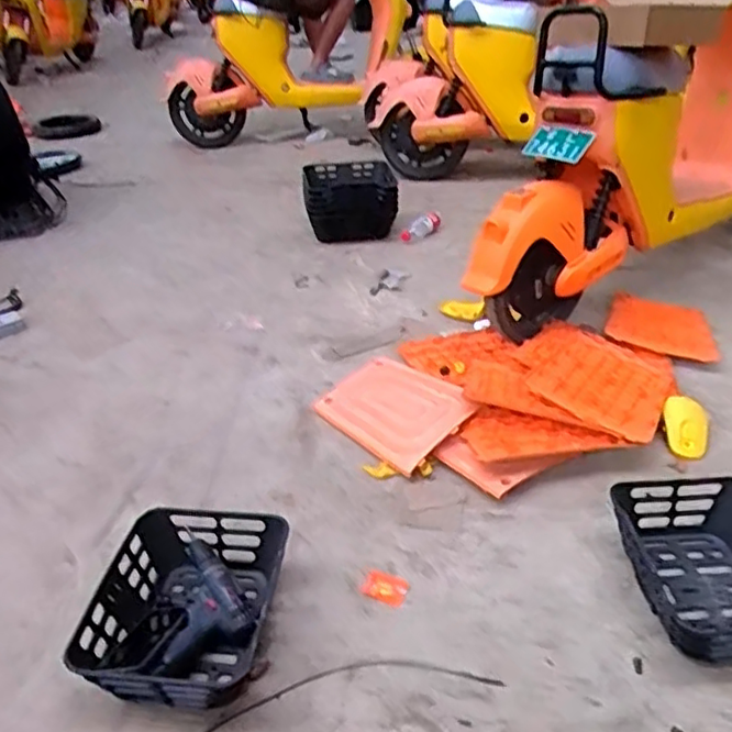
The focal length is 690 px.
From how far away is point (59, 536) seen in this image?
1294 millimetres

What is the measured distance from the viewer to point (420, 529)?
4.225ft

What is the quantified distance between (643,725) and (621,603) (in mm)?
204

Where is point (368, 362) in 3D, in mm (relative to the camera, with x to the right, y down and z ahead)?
(7, -10, 1734)

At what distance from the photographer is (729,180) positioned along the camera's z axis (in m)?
2.218

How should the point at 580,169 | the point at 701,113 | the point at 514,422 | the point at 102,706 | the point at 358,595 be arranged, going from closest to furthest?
the point at 102,706
the point at 358,595
the point at 514,422
the point at 580,169
the point at 701,113

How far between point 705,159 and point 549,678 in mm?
1850

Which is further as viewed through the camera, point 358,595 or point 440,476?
point 440,476

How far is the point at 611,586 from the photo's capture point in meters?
1.155

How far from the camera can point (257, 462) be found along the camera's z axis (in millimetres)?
1525

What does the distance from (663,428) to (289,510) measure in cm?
79.2

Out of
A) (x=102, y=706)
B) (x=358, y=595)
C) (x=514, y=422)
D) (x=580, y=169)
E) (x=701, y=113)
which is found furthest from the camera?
(x=701, y=113)

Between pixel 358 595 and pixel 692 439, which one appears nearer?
pixel 358 595

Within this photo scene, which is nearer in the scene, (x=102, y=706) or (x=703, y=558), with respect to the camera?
(x=102, y=706)

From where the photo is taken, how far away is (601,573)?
3.859 feet

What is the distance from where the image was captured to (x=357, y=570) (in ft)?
3.952

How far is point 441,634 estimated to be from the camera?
3.508 ft

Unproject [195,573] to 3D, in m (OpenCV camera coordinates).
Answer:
(-0.294, 0.356, 1.187)

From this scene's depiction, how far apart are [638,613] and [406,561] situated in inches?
15.26

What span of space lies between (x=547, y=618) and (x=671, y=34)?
4.353ft

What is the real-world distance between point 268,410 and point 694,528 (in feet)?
2.947

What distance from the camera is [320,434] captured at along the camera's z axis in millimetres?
1550

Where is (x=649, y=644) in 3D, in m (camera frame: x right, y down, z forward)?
(0.433, 0.426, 1.057)
